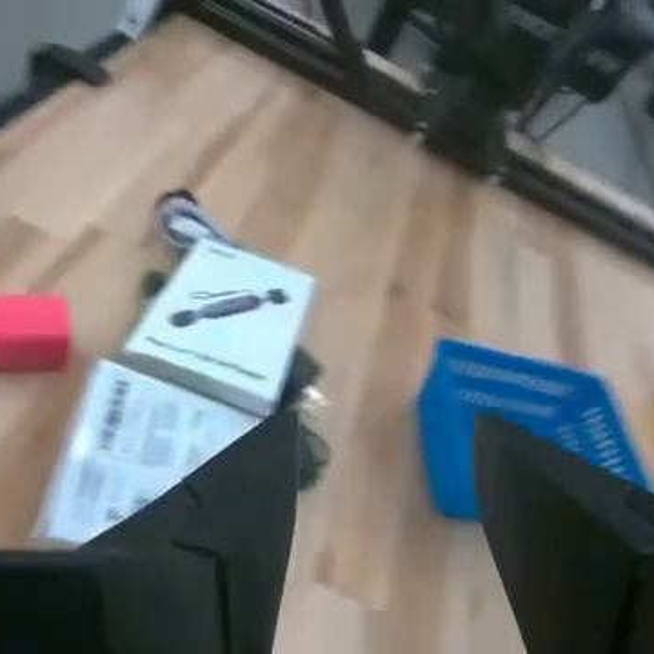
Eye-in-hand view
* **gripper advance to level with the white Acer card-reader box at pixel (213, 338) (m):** 0.22
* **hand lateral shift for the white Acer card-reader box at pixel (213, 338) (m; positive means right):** -0.08
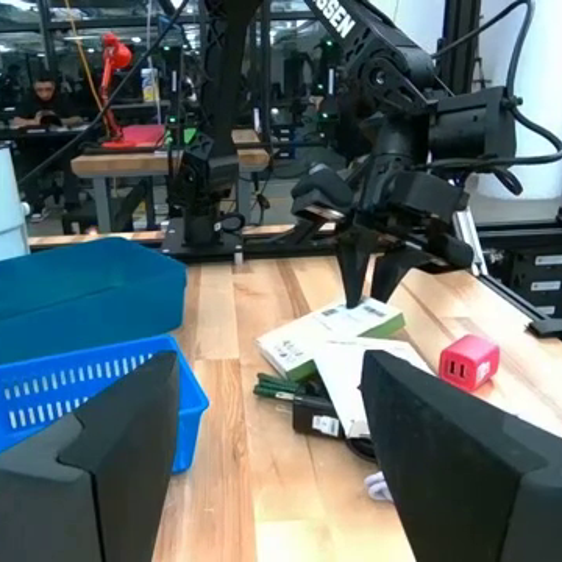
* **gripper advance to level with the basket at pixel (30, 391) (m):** 0.24
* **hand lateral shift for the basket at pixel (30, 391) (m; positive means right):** -0.17
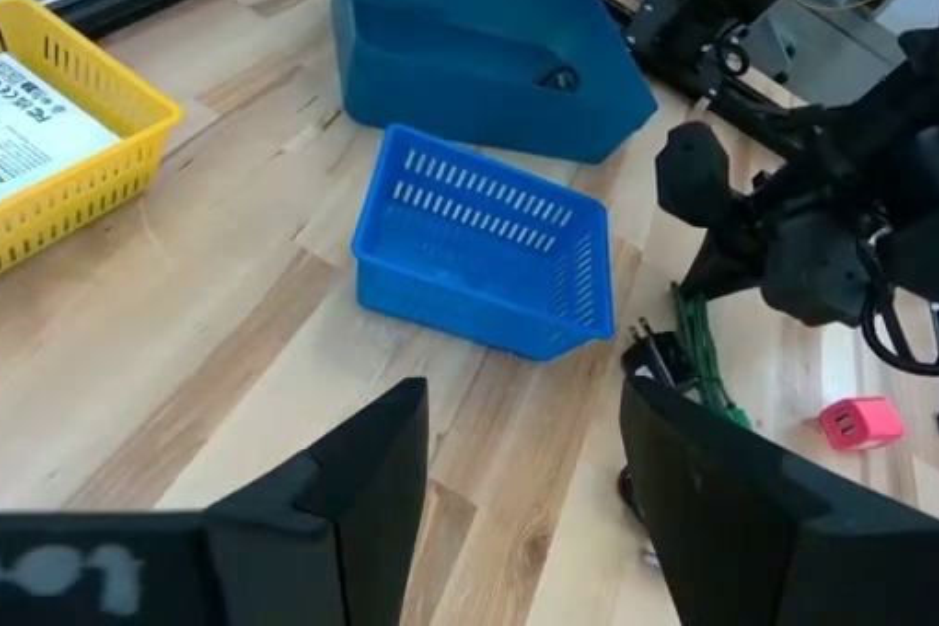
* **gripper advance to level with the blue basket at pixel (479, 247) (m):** 0.31
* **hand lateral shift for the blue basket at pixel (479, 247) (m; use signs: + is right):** -0.01
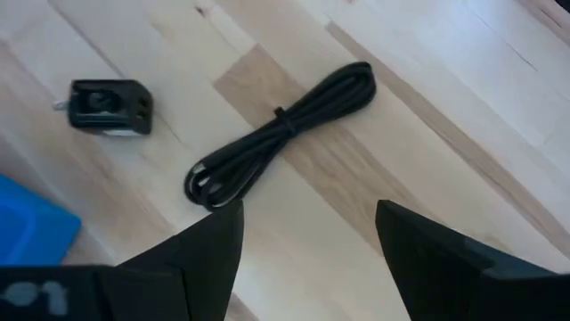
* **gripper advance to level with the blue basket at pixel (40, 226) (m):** 0.03
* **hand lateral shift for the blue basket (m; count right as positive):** -0.14
